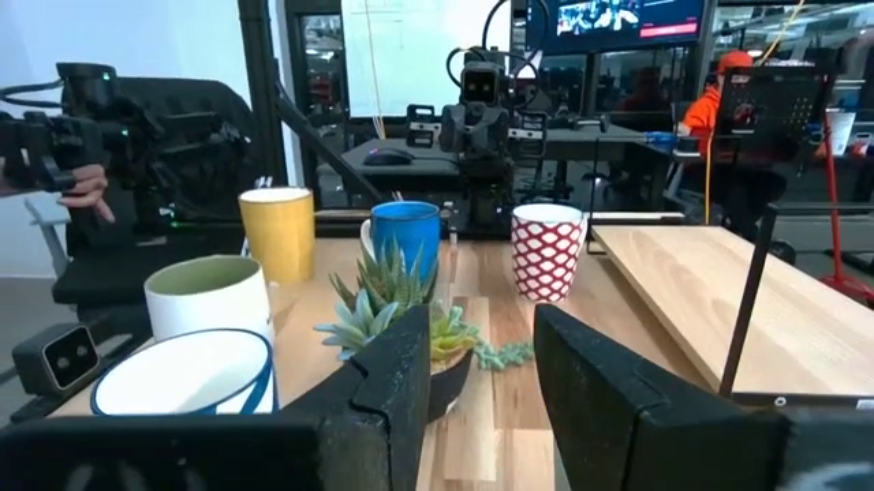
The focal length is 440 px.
Suppose the picture is reflected across a vertical line. Would the red mug near (x=548, y=232) then sit to the right or left of the plant near (x=359, y=326)?
Left
If the image is turned a quarter turn clockwise, does the plant near (x=359, y=326) end up higher or lower than the red mug near (x=548, y=232)?
Higher
Suppose a leash fixed at the camera lets a toy go as far as the plant near (x=359, y=326) at most. Could the toy get to the red mug near (x=548, y=232)?
No
